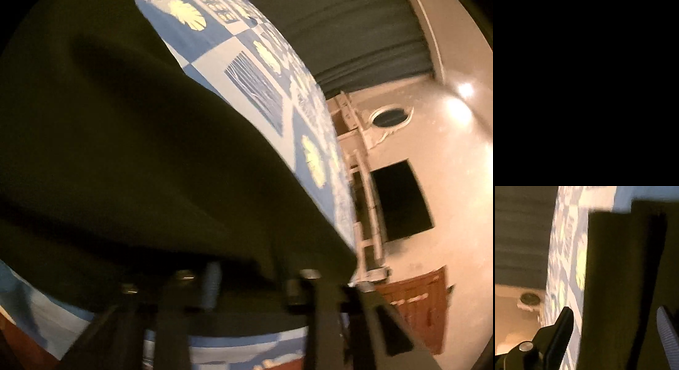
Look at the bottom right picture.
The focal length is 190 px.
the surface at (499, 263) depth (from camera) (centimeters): 309.3
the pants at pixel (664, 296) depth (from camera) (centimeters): 13.5
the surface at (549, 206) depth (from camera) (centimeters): 285.7
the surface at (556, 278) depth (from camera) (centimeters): 86.9
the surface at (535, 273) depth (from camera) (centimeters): 330.9
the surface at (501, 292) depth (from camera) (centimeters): 345.3
